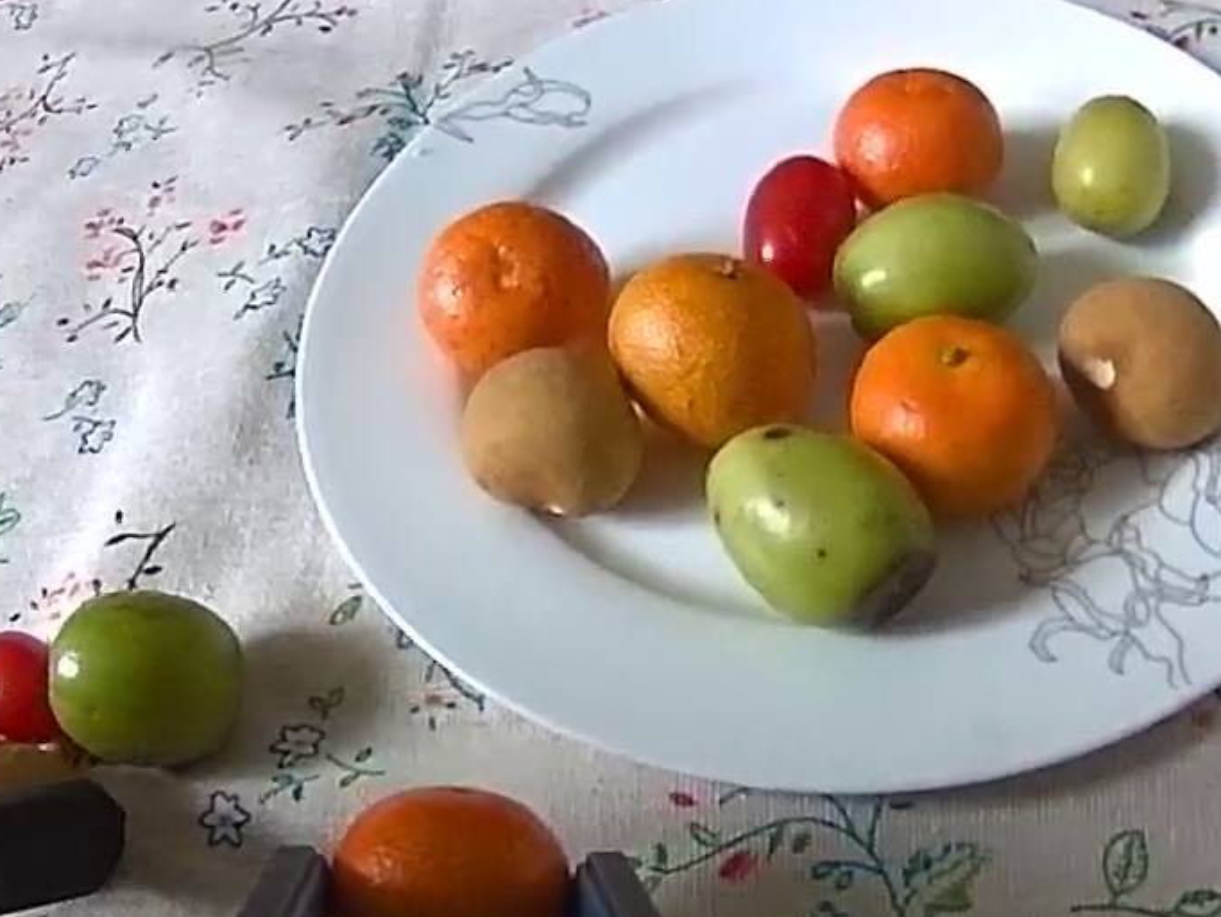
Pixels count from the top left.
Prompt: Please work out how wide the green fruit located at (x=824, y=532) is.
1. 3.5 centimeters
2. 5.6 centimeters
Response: 1

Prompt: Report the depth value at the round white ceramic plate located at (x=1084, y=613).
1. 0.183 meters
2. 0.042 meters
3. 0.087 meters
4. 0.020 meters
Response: 1

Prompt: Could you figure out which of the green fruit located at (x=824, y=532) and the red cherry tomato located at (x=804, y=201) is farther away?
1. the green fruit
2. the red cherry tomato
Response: 2

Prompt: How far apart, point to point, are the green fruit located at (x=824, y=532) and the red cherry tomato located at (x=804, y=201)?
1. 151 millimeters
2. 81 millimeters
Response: 2

